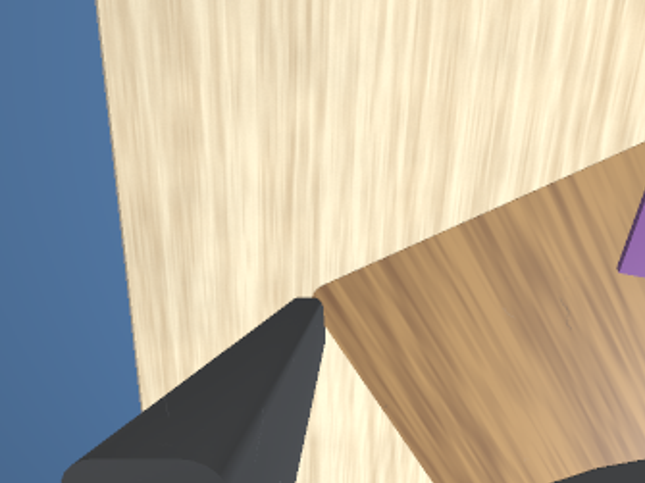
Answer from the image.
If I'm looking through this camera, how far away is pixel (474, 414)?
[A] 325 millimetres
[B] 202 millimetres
A

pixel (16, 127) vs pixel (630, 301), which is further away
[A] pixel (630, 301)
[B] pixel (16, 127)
B

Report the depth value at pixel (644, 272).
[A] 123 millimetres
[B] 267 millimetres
B

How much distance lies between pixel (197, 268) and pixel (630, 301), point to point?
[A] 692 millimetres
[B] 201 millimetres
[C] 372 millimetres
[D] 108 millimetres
B

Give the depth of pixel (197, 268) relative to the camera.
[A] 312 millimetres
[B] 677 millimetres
A

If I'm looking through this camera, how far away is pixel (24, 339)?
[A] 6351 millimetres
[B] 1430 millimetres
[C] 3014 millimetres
B

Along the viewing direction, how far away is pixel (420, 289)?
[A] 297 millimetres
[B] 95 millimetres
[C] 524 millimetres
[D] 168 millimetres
A

